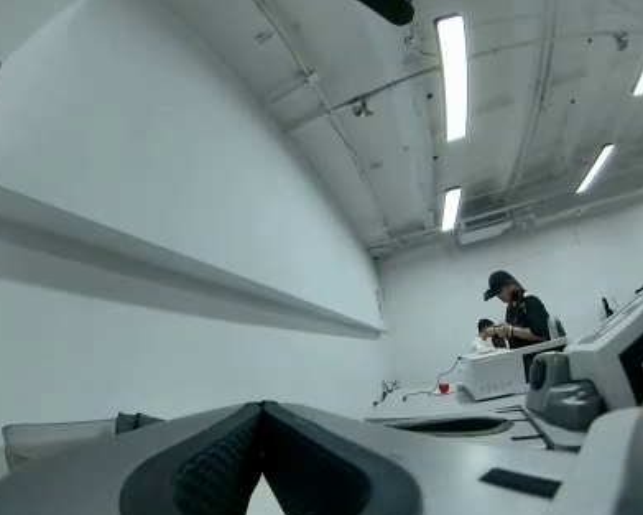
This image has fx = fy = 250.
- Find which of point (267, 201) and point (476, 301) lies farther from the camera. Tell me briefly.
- Point (476, 301) lies farther out.
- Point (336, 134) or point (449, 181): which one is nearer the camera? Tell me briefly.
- Point (336, 134) is closer.
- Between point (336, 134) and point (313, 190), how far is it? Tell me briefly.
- approx 0.58 m
